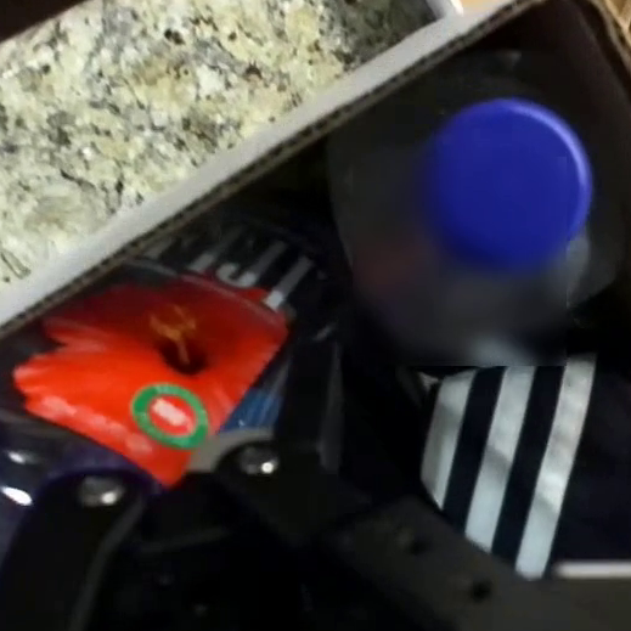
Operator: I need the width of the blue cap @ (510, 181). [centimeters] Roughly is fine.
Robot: 3
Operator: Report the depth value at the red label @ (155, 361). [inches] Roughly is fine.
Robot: 7
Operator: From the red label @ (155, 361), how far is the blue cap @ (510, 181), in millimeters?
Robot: 87
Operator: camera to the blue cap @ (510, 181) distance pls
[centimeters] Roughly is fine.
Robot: 15
